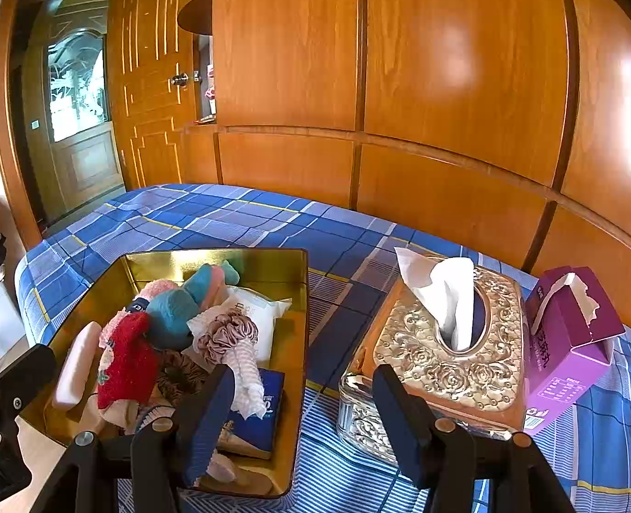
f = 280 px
Is the separation between the mauve scrunchie at (229, 337) and the camera under 11 inches? Answer yes or no.
yes
Please determine how far apart the mauve scrunchie at (229, 337) and the teal sock at (173, 310) are. Report lengths in inches. A rough figure will do.
3 inches
Let me know the depth of the ornate gold tissue box at (446, 353). Report lengths in inches. A rough figure will do.
6 inches
Okay, the teal sock at (173, 310) versus the point at (105, 424): which one's closer to the camera?
the point at (105, 424)
The point at (403, 461) vs the snowman at (124, 363): is the first one nearer the camera? Answer yes or no.
yes
Which is closer to where the photo was taken from, the blue packet at (261, 435) or the point at (509, 382)?
the point at (509, 382)
Report the depth value at the point at (490, 159). Report lengths in inches. A rough figure will do.
16 inches
The point at (268, 230) and the point at (423, 387): which of them is farther from the lens?
the point at (268, 230)
